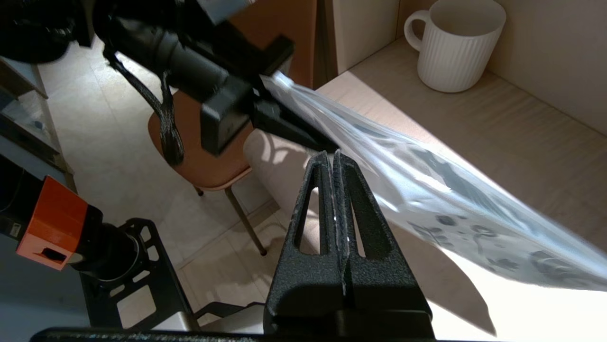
estimated 3D distance, the spot at pixel (80, 58) to the spot at pixel (382, 77) (cm): 261
the spot at pixel (513, 145) distance from lens (cm): 39
the spot at pixel (144, 128) → the spot at pixel (513, 145) length (cm): 177
measured distance the spot at pixel (244, 245) to the spot at pixel (141, 174) (cm): 71
